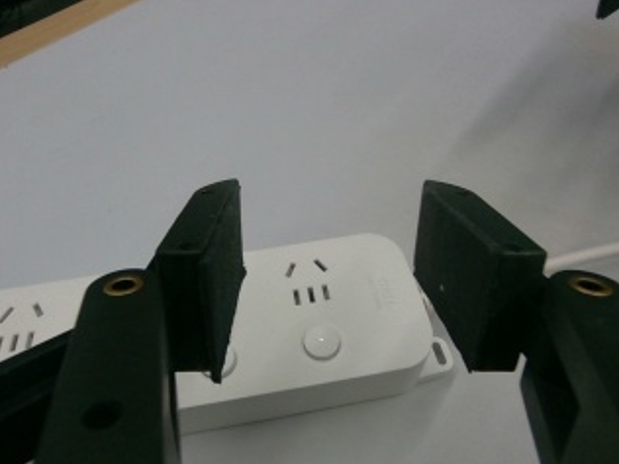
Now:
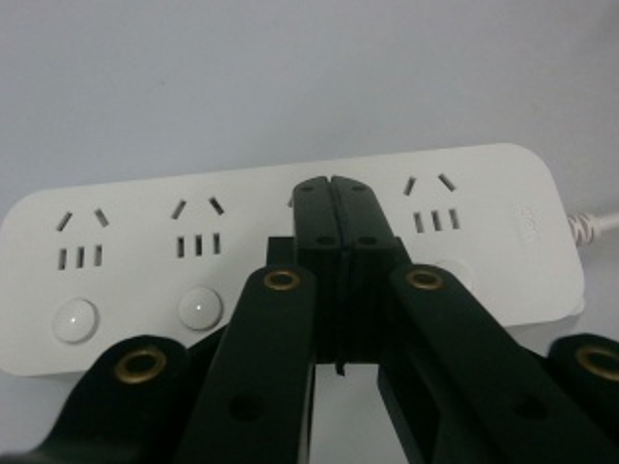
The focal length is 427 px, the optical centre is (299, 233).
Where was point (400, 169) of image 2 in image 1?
[283, 257]
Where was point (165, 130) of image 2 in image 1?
[109, 246]
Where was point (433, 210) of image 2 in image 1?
[309, 287]
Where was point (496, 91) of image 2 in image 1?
[377, 201]
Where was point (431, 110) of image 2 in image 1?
[326, 218]
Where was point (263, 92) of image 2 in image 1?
hidden
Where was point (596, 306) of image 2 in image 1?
hidden
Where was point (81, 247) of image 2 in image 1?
[16, 335]
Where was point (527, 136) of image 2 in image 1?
[403, 232]
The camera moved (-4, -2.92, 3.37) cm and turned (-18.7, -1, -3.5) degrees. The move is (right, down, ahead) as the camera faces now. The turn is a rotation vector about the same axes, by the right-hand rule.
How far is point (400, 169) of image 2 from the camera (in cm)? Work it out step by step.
Match in image 1: (283, 257)
Lens distortion: small
Without the rotation = (283, 257) rotated by (18.7, 1, 3.5) degrees = (293, 114)
Disparity in x = 293 − 400 = -107 px
Pixels from centre = 293 − 299 = -6 px
Depth = (focal length × move right − pixels from centre × move ahead) ÷ disparity = (427 × (-4) − (-6) × 3.37) ÷ (-107) = (-1708 − (-20.22)) ÷ (-107) = -1687.78 ÷ (-107) = 15.8 cm
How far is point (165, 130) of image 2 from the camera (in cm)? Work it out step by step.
Match in image 1: (109, 246)
Lens distortion: small
Without the rotation = (109, 246) rotated by (18.7, 1, 3.5) degrees = (113, 91)
Disparity in x = 113 − 165 = -52 px
Pixels from centre = 113 − 299 = -186 px
Depth = (focal length × move right − pixels from centre × move ahead) ÷ disparity = (427 × (-4) − (-186) × 3.37) ÷ (-52) = (-1708 − (-626.82)) ÷ (-52) = -1081.18 ÷ (-52) = 20.8 cm
